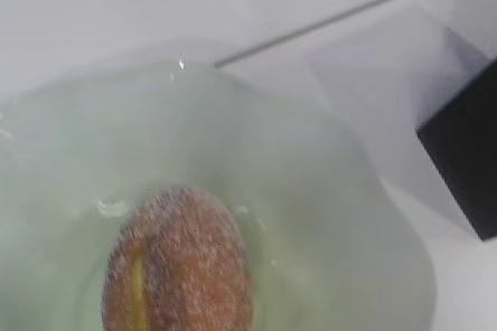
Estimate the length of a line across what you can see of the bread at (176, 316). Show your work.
Actual span ≈ 5.7 cm
Endpoints: (103, 316), (251, 316)
Apparent span = 251 - 103 = 148 px
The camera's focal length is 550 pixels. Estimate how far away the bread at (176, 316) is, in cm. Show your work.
Distance from the camera = focal length · actual span / apparent span = 550 · 5.7 / 148 = 21.2 cm
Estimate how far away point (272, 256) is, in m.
0.277
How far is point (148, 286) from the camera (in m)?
0.210
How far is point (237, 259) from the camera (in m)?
0.220
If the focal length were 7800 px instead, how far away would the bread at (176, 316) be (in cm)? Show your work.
Distance from the camera = focal length · actual span / apparent span = 7800 · 5.7 / 148 = 300.4 cm
